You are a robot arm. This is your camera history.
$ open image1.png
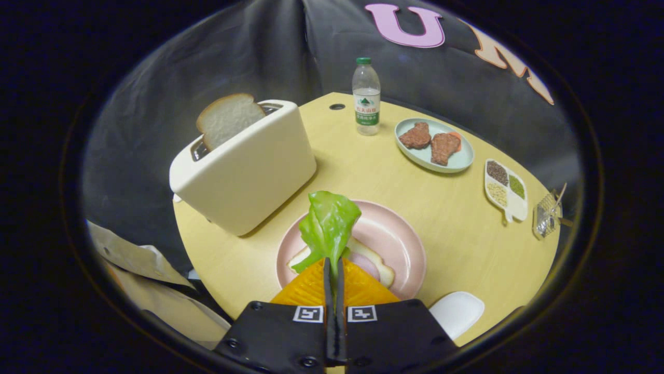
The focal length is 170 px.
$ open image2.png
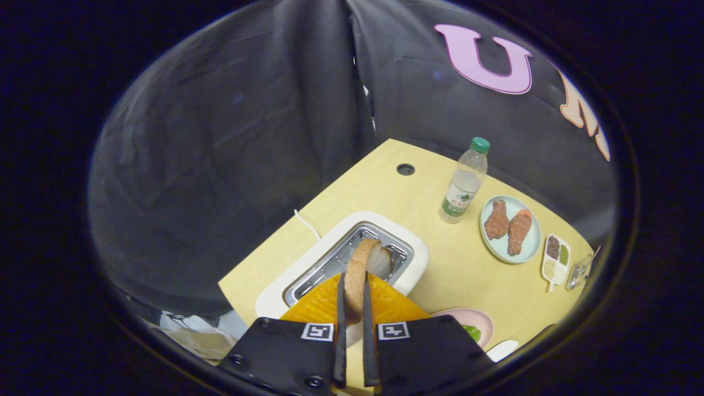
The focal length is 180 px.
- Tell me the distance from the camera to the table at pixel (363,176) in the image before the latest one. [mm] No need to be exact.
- Looks like 323 millimetres.
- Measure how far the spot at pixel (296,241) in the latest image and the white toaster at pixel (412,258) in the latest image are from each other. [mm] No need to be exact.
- About 290 millimetres.
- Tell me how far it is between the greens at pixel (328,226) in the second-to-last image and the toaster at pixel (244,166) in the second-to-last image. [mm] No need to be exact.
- 138 millimetres
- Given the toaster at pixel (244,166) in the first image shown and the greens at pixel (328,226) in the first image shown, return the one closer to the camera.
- The greens are closest.
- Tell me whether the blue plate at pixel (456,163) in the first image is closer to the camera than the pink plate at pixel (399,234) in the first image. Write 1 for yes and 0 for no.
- 0
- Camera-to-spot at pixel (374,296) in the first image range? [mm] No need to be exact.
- It's 80 millimetres away.
